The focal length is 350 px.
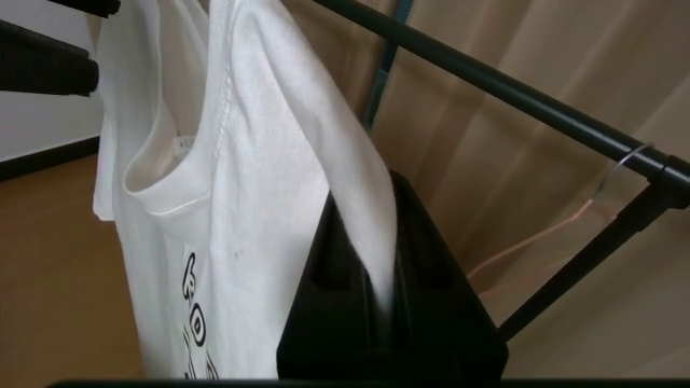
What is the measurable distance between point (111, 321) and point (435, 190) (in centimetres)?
115.1

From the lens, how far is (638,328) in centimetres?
57.0

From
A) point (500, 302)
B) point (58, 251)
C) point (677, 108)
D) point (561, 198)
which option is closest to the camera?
point (677, 108)

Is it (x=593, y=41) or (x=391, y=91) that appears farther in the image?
(x=391, y=91)

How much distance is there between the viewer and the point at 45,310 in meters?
1.127

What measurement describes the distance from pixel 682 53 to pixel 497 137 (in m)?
0.231

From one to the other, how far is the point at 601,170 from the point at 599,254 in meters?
0.217

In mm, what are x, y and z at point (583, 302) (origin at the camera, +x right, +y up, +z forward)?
(425, -191, 607)

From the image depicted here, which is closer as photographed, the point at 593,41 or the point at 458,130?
the point at 593,41

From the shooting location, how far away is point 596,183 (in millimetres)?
511

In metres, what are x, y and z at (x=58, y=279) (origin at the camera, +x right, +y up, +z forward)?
(-0.998, -0.300, 1.205)

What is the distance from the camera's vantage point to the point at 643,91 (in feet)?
1.347

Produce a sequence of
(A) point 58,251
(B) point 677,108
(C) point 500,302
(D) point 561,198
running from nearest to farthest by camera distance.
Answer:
(B) point 677,108 < (D) point 561,198 < (C) point 500,302 < (A) point 58,251

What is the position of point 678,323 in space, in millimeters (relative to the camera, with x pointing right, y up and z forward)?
(515, -199, 527)

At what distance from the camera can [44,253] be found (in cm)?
125.7

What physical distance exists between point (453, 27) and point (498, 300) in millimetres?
551

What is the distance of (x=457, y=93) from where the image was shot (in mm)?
561

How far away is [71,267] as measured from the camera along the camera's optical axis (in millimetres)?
1247

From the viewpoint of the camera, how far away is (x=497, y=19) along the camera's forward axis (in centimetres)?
46.5

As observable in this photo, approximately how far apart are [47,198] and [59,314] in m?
0.506

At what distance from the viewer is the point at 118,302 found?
1.204m

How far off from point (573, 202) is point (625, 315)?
22.2cm

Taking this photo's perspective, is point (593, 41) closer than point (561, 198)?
Yes
